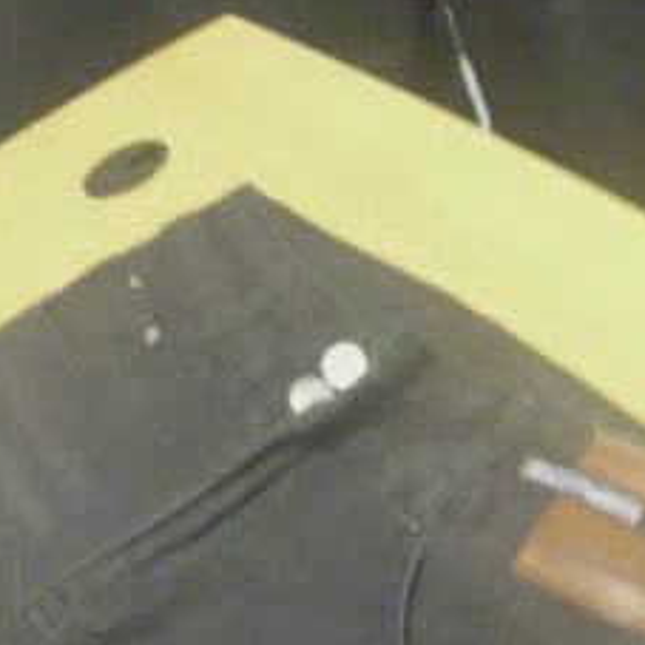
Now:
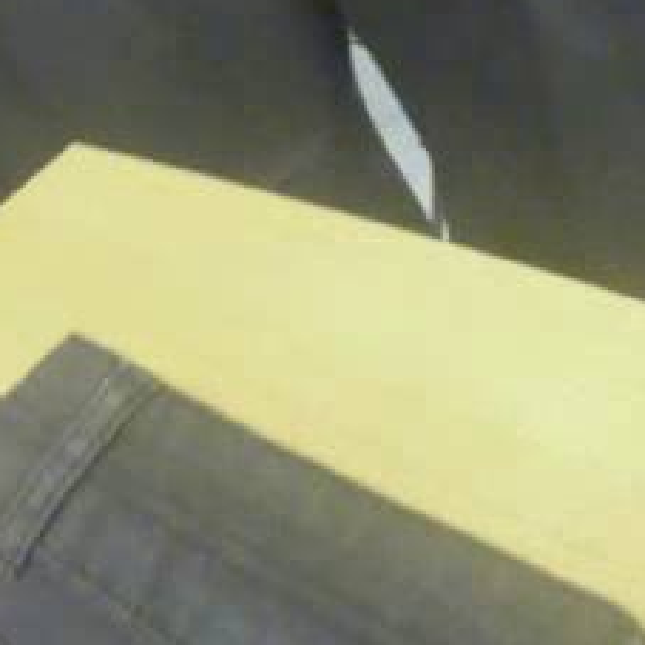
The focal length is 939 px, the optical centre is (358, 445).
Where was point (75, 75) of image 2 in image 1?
out of view
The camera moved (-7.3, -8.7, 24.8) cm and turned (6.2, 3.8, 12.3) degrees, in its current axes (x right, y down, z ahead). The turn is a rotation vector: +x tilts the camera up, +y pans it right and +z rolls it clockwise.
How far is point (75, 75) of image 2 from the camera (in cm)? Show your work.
Match in image 1: out of view, so can't triangulate
Estimated depth ≈ 60.7 cm
